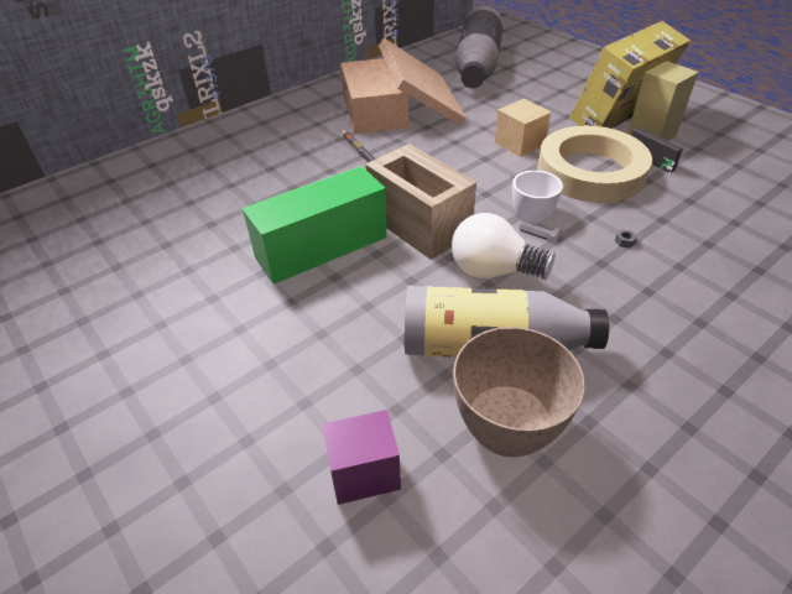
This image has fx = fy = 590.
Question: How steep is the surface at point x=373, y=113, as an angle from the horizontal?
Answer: Around 90°

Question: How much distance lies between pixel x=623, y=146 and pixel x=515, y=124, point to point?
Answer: Around 0.118 meters

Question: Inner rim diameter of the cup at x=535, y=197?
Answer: Around 0.043 meters

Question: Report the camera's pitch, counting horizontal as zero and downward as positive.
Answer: Around 45°

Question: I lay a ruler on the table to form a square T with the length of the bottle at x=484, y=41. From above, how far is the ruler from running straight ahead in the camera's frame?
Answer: Around 79°

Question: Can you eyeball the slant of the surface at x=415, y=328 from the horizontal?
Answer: Around 56°

